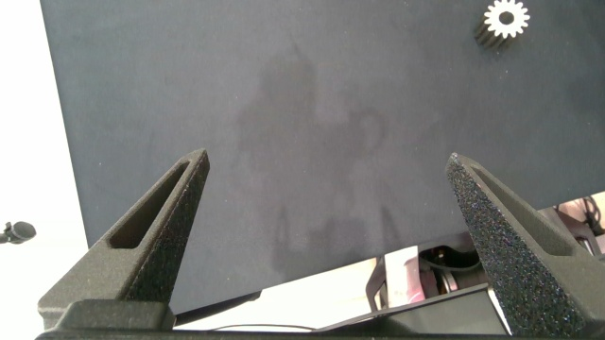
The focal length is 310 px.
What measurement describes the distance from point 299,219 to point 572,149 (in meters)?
0.288

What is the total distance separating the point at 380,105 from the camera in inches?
13.04

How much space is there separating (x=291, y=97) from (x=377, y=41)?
0.114 m

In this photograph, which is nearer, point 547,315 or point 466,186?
point 547,315

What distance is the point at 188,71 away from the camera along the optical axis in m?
0.355

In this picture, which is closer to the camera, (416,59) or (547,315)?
(547,315)

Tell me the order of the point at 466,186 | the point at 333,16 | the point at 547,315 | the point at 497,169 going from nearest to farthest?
the point at 547,315 → the point at 466,186 → the point at 497,169 → the point at 333,16

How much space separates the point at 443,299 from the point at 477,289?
3.9 cm

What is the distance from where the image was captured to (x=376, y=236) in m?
0.320

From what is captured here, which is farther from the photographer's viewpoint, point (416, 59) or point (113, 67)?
point (113, 67)

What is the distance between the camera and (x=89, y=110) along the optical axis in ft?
1.187

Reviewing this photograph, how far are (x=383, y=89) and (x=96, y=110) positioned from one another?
333 millimetres

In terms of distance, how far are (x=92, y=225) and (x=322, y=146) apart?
0.910 feet

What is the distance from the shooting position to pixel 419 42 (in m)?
0.333

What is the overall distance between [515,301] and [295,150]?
26.7 centimetres

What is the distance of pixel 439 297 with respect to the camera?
0.335 meters

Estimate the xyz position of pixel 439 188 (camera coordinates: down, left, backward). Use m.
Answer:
(0.020, -0.142, -0.318)

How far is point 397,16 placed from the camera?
0.338 meters

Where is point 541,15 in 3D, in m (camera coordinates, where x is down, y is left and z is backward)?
(-0.164, -0.254, -0.323)

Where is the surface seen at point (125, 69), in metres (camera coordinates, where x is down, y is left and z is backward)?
(-0.120, 0.211, -0.363)

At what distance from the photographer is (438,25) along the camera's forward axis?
0.332m

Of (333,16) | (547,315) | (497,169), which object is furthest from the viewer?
(333,16)

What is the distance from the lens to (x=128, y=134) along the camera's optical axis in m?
0.355
